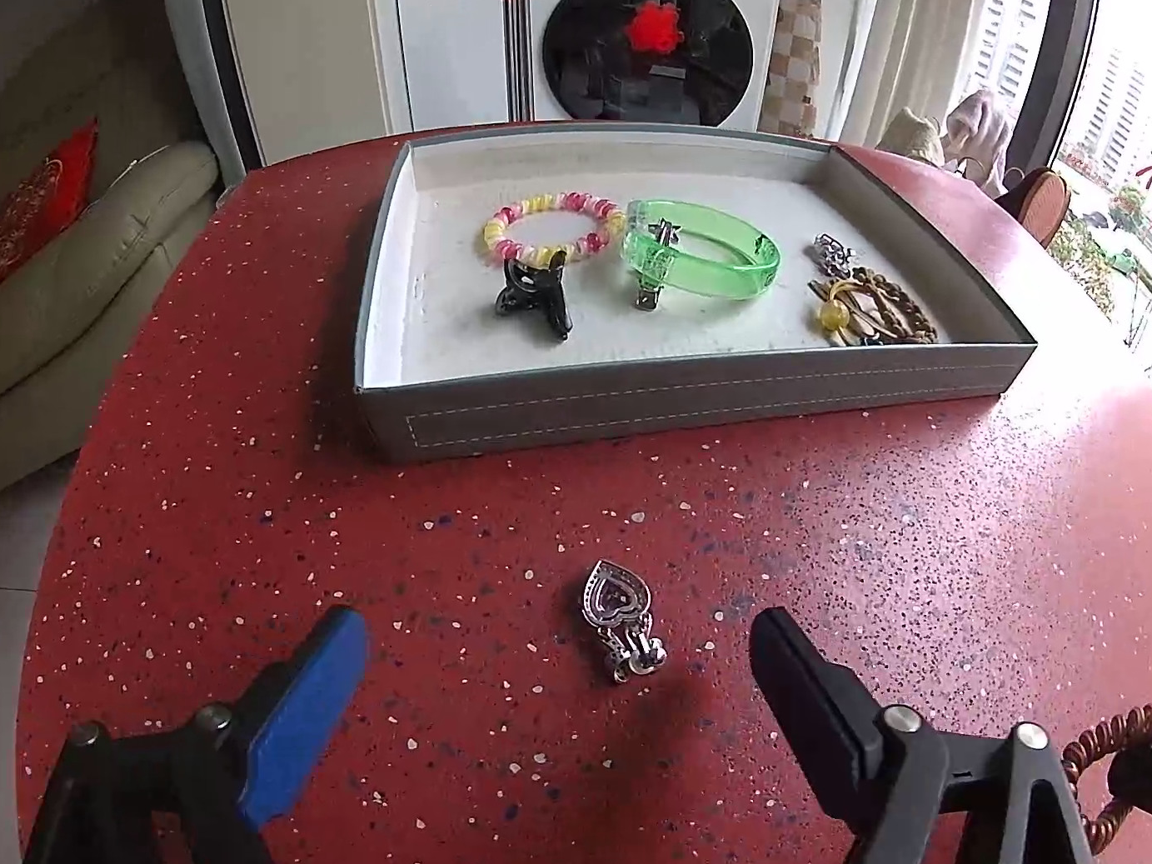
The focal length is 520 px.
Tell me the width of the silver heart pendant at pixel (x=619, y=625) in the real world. 1.7 centimetres
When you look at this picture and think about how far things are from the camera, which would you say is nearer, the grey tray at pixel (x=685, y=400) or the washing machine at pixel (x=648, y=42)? the grey tray
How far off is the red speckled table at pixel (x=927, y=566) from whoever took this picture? 14.2 centimetres
